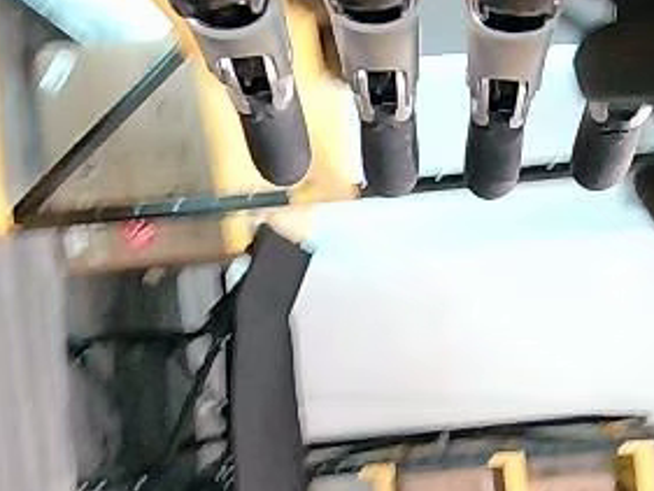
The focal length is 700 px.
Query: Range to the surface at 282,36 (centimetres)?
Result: 13.4 cm
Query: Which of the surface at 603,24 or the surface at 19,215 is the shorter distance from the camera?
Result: the surface at 603,24
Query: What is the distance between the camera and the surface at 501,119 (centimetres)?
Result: 15.0 cm
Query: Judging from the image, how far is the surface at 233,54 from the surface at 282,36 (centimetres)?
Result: 1.0 cm
